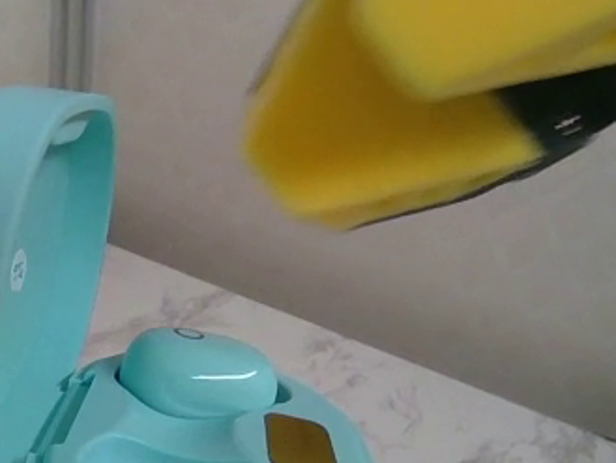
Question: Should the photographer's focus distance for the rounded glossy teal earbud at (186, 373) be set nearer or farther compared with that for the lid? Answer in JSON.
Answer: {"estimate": "farther"}

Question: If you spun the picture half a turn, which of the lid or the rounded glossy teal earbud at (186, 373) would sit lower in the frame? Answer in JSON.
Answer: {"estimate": "the lid"}

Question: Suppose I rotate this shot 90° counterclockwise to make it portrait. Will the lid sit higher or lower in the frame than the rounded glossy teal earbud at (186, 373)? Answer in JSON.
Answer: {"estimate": "lower"}

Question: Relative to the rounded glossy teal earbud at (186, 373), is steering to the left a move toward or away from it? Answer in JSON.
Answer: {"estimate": "toward"}

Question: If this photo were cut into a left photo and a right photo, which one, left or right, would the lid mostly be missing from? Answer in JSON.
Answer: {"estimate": "right"}

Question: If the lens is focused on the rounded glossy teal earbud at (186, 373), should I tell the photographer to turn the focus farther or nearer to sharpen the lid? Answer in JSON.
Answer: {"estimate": "nearer"}

